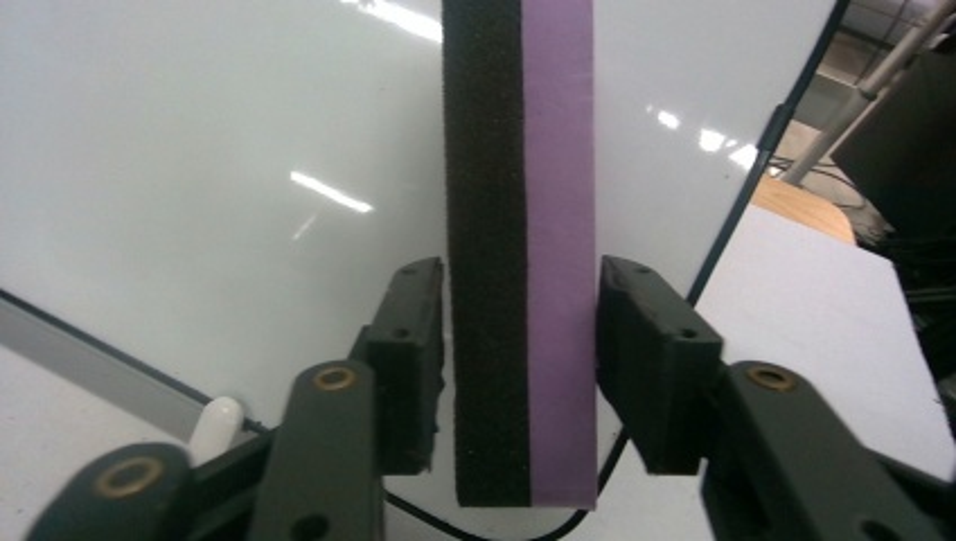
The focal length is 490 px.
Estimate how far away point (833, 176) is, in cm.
148.9
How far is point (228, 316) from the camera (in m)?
0.15
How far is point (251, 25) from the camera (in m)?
0.15
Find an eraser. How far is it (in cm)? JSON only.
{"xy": [519, 226], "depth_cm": 8.6}
